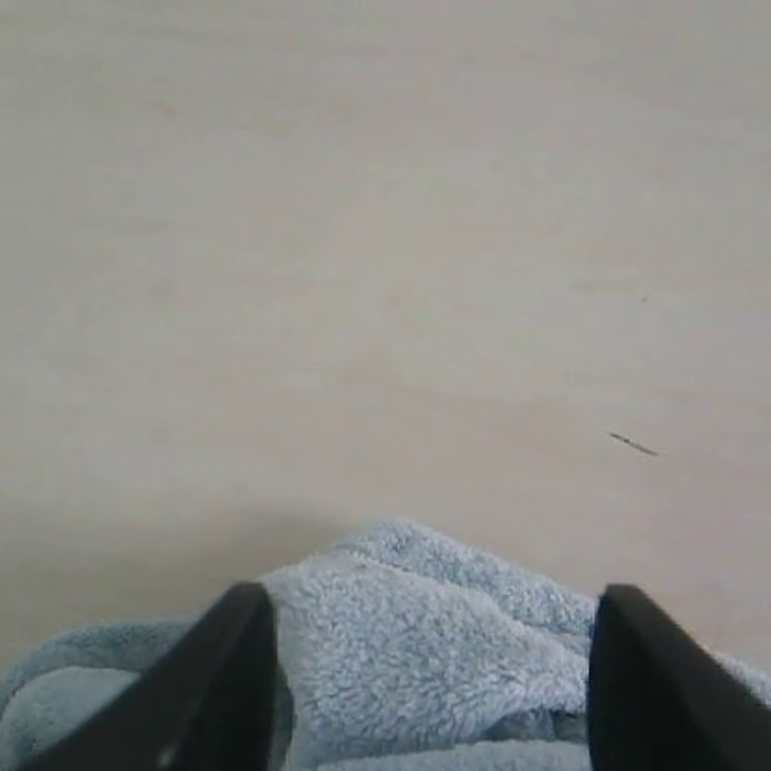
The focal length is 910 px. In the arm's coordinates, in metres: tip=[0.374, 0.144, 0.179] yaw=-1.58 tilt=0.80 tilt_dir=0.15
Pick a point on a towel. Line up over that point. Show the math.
Towel: at (430, 697)
Where the gripper would land: (516, 755)
Gap right in the image ≈ -0.017 m
Gap up in the image ≈ 0.009 m
Image right, in the arm's axes = (cos(yaw), sin(yaw)) = (cos(-1.58), sin(-1.58)) = (-0.009, -1.000)
Image up, in the arm's axes = (-sin(yaw), cos(yaw)) = (1.000, -0.009)
Move = gap right · image right + gap up · image up = -0.017 · (-0.009, -1.000) + 0.009 · (1.000, -0.009) = (0.009, 0.017) m
New position = tip + move = (0.374, 0.144) + (0.009, 0.017) = (0.383, 0.161) m
Distance to move = √(0.009² + 0.017²) = 0.019 m
Lined up before the move (within 0.02 m)? 0.019 < 0.02, so yes
